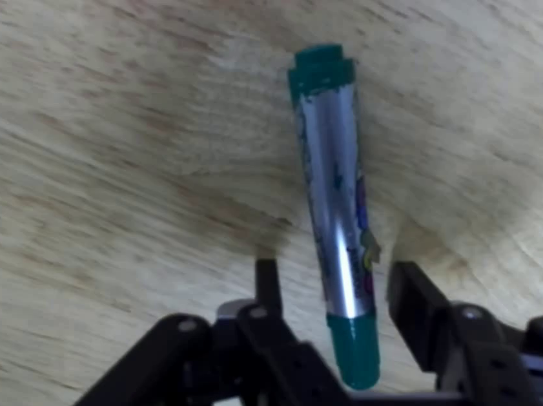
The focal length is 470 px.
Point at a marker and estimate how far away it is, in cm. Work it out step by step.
Pixel: (323, 75)
Endpoints: (312, 221), (366, 213)
Span in the image = sqrt((366 - 312)**2 + (221 - 213)**2) = 55 px
True span ~ 1.7 cm
Distance from the camera = focal length * true span / span in the image = 470 * 1.7 / 55 = 14.5 cm
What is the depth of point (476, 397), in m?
0.088
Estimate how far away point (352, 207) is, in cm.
14.6
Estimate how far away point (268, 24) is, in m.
0.145
